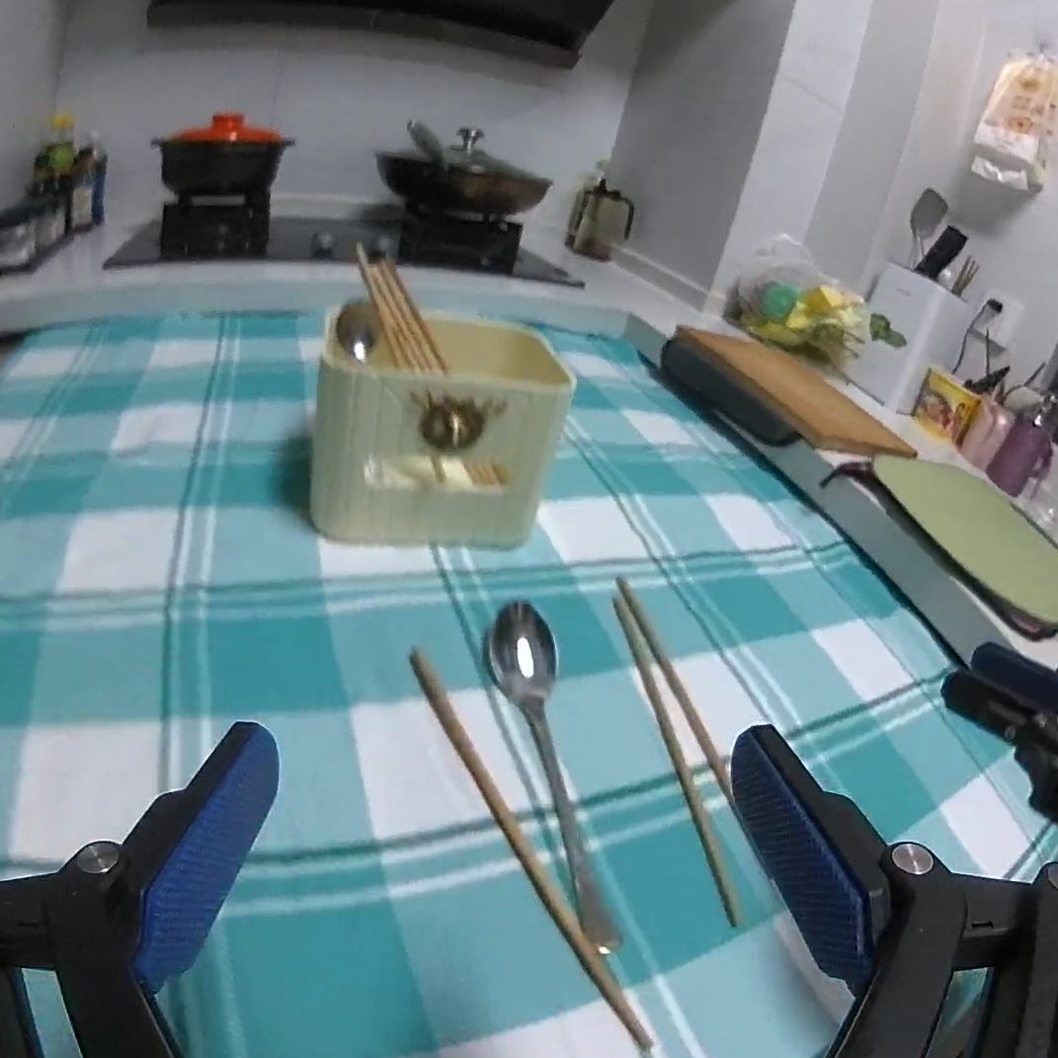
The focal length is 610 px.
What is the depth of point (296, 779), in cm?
26.3
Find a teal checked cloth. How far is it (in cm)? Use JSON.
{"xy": [108, 580], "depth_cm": 32.5}
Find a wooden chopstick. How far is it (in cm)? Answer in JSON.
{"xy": [426, 674], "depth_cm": 32.6}
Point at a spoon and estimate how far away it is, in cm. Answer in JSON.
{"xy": [519, 647], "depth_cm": 33.8}
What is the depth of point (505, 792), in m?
0.283
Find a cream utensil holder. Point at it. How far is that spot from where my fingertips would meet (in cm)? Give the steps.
Where the fingertips would meet: pixel (499, 722), depth: about 13.1 cm
Cream utensil holder: pixel (415, 454), depth: about 37.1 cm
Forward = object depth - fingertip depth = 37.1 - 13.1 = 24.0 cm
Right of the fingertips: about -5.2 cm
Down from the fingertips: about -10.2 cm
Total distance = sqrt(forward^2 + right^2 + down^2) = sqrt(24.0^2 + (-5.2)^2 + (-10.2)^2) = 26.6 cm
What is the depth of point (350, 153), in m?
1.052
